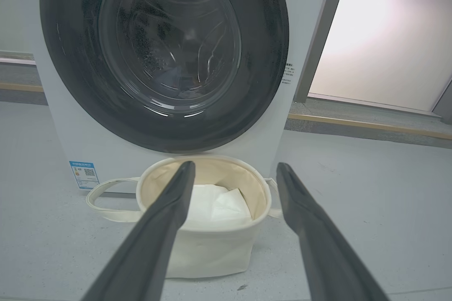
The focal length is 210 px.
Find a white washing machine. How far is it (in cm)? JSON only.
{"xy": [147, 103], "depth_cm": 52.2}
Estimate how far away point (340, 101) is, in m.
1.687
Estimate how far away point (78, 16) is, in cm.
39.1
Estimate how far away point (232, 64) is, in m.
0.480
